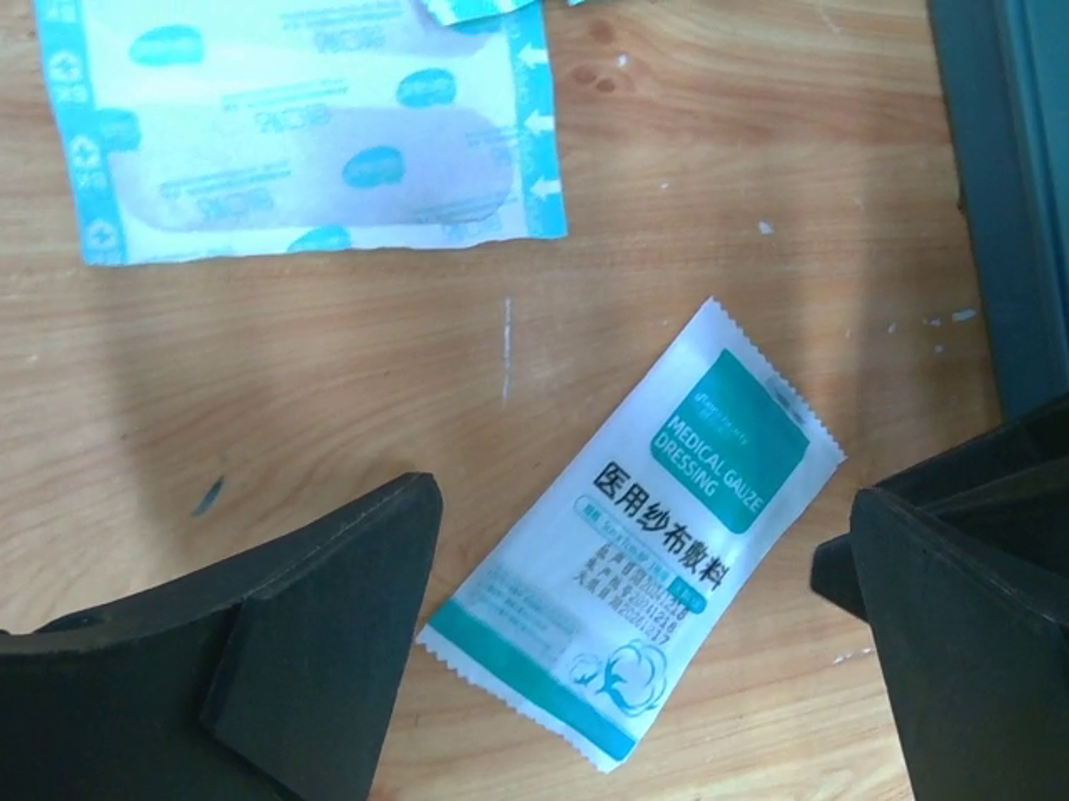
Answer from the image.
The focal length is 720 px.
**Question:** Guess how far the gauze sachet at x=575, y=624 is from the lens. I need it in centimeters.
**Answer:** 16.7 cm, roughly.

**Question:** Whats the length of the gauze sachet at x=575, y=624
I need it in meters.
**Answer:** Roughly 0.101 m.

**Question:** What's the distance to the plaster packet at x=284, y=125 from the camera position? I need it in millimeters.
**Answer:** It's about 134 mm away.

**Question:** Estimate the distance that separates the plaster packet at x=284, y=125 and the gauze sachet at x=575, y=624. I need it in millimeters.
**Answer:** The distance is about 120 mm.

